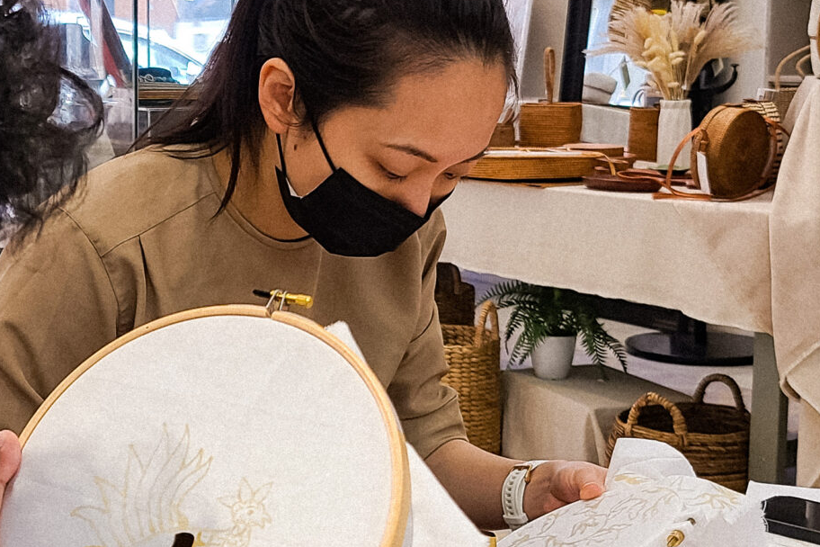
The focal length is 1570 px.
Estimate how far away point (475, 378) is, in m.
3.63
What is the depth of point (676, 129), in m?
3.41
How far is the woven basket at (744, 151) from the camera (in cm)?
307.0
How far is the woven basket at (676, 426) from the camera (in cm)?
306.6
